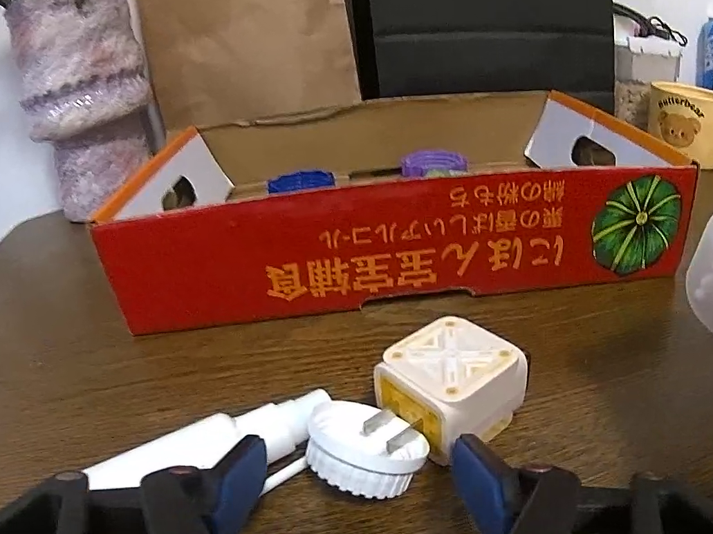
[INFO] the red carton z-depth: 0.239 meters
[INFO] the cream cube adapter at (453,379) depth from viewpoint: 0.173 meters
[INFO] the cream cube adapter at (453,379) width, estimated: 0.051 meters
